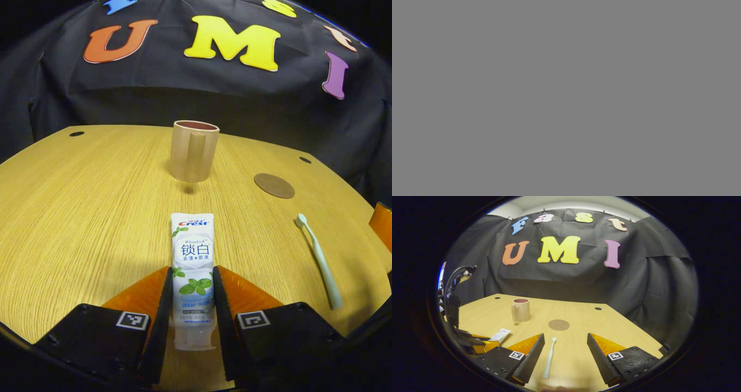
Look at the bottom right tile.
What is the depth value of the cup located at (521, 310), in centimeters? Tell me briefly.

The camera is separated from the cup located at (521, 310) by 32.1 cm.

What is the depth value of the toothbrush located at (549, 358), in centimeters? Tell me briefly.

The camera is separated from the toothbrush located at (549, 358) by 16.9 cm.

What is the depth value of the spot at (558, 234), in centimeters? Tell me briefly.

The camera is separated from the spot at (558, 234) by 61.6 cm.

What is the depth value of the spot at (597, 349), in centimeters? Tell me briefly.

The camera is separated from the spot at (597, 349) by 8.7 cm.

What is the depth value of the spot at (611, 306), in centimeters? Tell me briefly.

The camera is separated from the spot at (611, 306) by 67.9 cm.

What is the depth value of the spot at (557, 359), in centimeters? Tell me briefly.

The camera is separated from the spot at (557, 359) by 17.1 cm.

